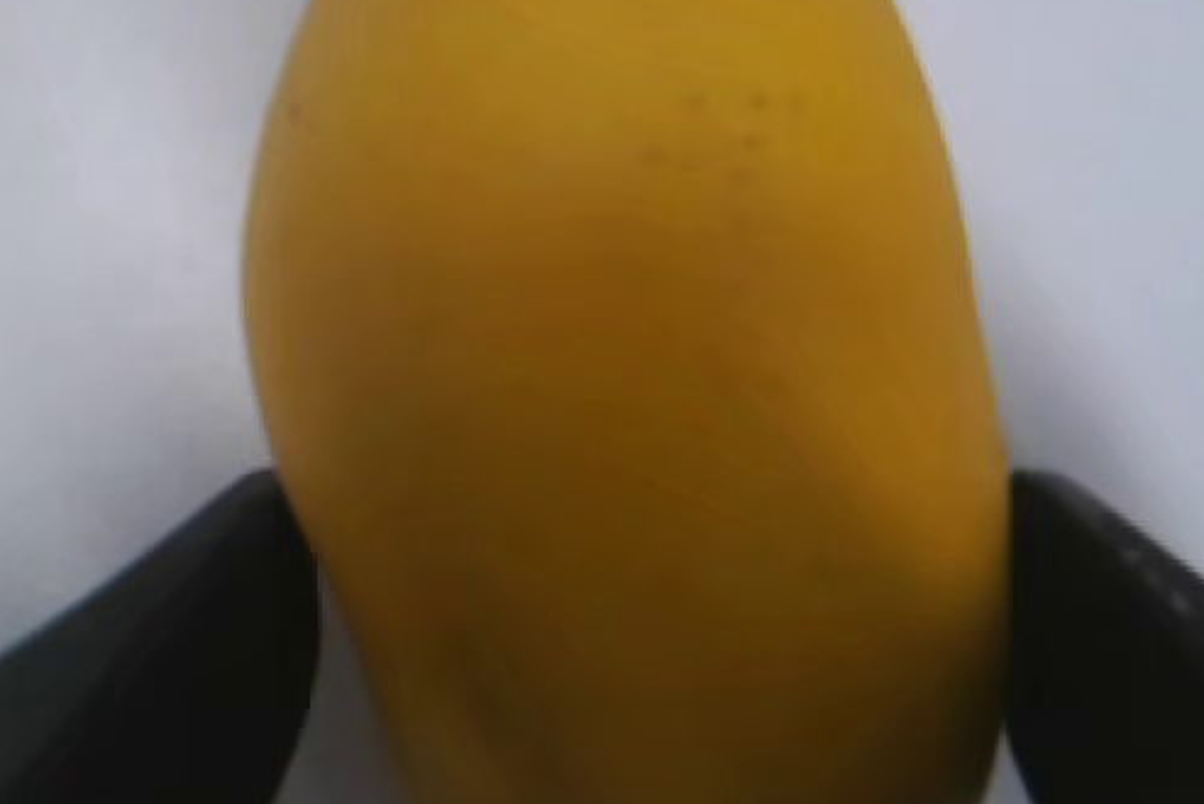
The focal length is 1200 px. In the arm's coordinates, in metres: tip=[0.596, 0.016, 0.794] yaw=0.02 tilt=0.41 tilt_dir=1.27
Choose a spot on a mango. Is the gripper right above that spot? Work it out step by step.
Mango: pixel (614, 333)
Going straight down, the gripper lands at: (650, 588)
Error right in the image ≈ -0.007 m
Error up in the image ≈ 0.027 m
Image right, in the arm's axes = (cos(yaw), sin(yaw)) = (cos(0.02), sin(0.02)) = (1.000, 0.020)
Image up, in the arm's axes = (-sin(yaw), cos(yaw)) = (-0.020, 1.000)
Move = error right · image right + error up · image up = -0.007 · (1.000, 0.020) + 0.027 · (-0.020, 1.000) = (-0.008, 0.027) m
Goal = tip + move = (0.596, 0.016) + (-0.008, 0.027) = (0.588, 0.043) m
Distance to move = √((-0.008)² + 0.027²) = 0.028 m
Lined up (within 0.02 m)? 0.028 ≥ 0.02, so no
